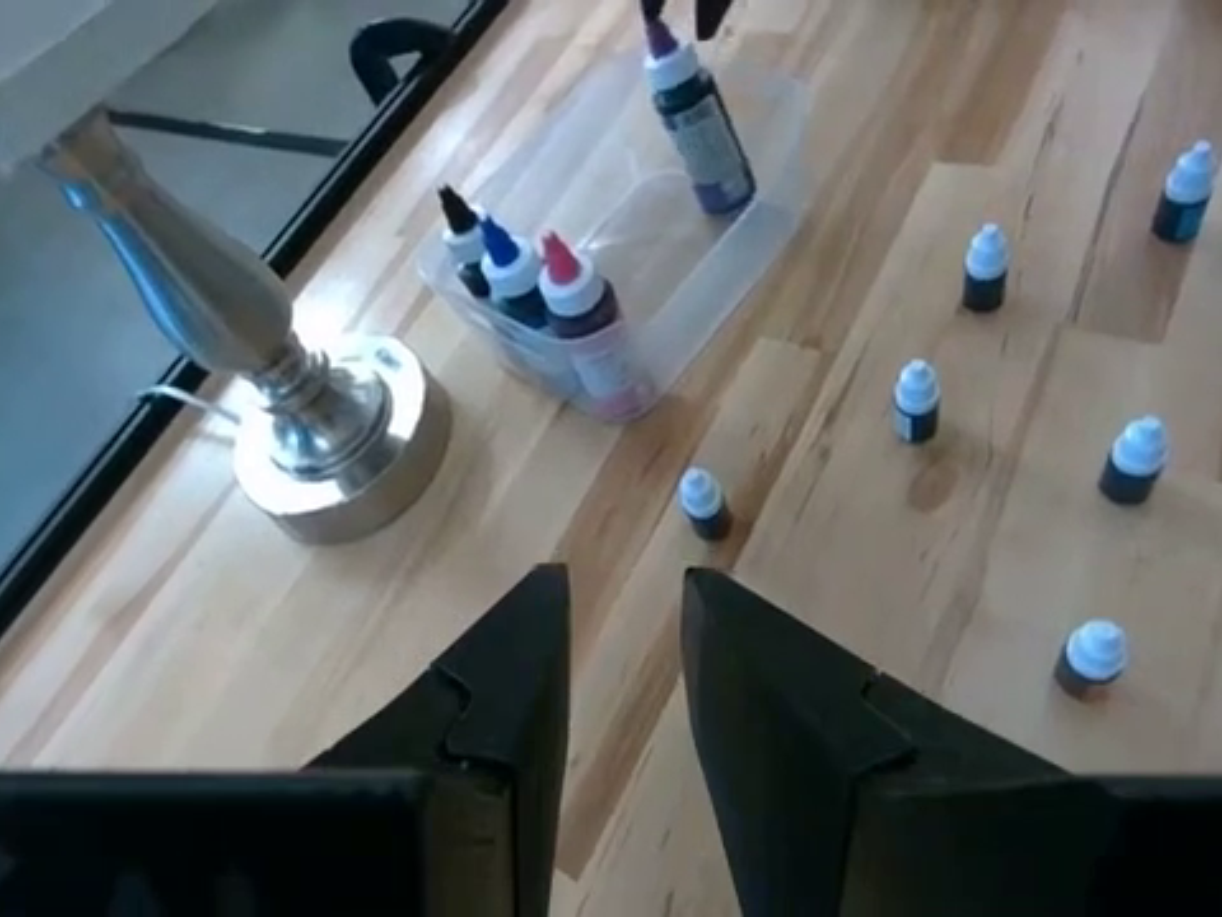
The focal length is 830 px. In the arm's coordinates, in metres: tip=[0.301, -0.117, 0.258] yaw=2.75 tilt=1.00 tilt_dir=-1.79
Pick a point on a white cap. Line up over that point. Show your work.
White cap: pixel (1095, 648)
Spot straight below the gripper: (764, 908)
Error right in the picture ≈ 0.128 m
Error up in the picture ≈ 0.070 m
Picture right, in the arm's axes = (cos(yaw), sin(yaw)) = (cos(2.75), sin(2.75)) = (-0.924, 0.382)
Picture up, in the arm's axes = (-sin(yaw), cos(yaw)) = (-0.382, -0.924)
Move = error right × picture right + error up × picture up = 0.128 × (-0.924, 0.382) + 0.070 × (-0.382, -0.924) = (-0.145, -0.016) m
New position = tip + move = (0.301, -0.117) + (-0.145, -0.016) = (0.156, -0.133) m
Distance to move = √((-0.145)² + (-0.016)²) = 0.146 m
Already lined up (within 0.02 m)? 0.146 ≥ 0.02, so no
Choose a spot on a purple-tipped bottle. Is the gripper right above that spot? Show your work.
Purple-tipped bottle: pixel (688, 103)
Spot straight below the gripper: (764, 908)
Error right in the picture ≈ 0.018 m (measured in the arm's xy plane; from this camera angle, the point appears left of the landing spot)
Error up in the picture ≈ 0.361 m
Picture right, in the arm's axes = (cos(yaw), sin(yaw)) = (cos(2.75), sin(2.75)) = (-0.924, 0.382)
Picture up, in the arm's axes = (-sin(yaw), cos(yaw)) = (-0.382, -0.924)
Move = error right × picture right + error up × picture up = 0.018 × (-0.924, 0.382) + 0.361 × (-0.382, -0.924) = (-0.155, -0.327) m
New position = tip + move = (0.301, -0.117) + (-0.155, -0.327) = (0.146, -0.444) m
Distance to move = √((-0.155)² + (-0.327)²) = 0.362 m
Lined up (within 0.02 m)? 0.362 ≥ 0.02, so no
